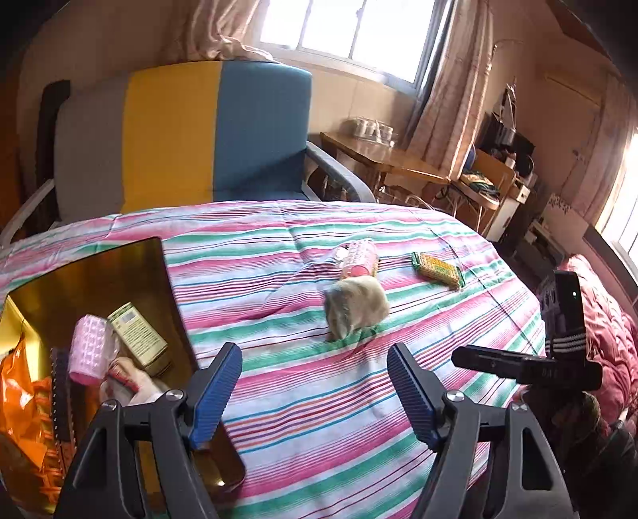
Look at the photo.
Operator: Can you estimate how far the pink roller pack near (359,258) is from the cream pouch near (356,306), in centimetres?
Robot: 7.1
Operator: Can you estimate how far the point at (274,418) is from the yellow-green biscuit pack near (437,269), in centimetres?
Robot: 34.8
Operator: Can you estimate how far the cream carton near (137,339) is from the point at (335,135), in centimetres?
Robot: 129.7
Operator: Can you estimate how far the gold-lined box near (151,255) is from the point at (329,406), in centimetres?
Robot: 26.4
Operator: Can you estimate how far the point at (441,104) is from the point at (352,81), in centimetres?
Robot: 57.6
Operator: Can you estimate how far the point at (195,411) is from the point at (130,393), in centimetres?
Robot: 11.9
